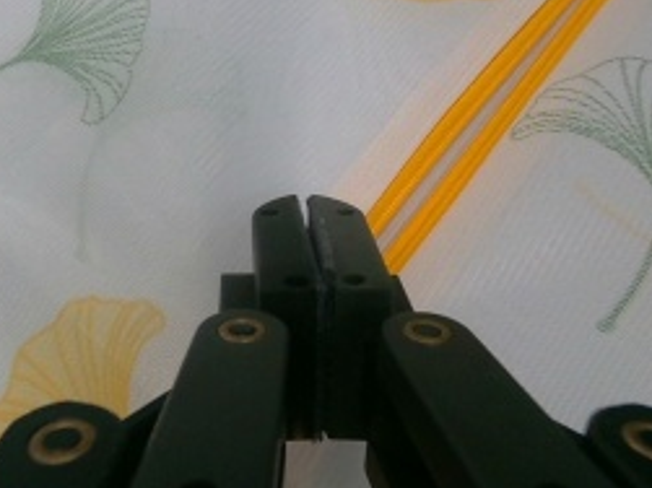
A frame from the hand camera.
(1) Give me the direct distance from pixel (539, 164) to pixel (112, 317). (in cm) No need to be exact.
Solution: 10 cm
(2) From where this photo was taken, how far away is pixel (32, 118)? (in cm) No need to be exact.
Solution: 12 cm
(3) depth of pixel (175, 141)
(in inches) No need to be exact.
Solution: 5 in
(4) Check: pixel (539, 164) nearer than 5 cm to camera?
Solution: no
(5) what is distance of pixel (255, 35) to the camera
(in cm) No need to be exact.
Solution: 13 cm
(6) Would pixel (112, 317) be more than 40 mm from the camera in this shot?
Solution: yes
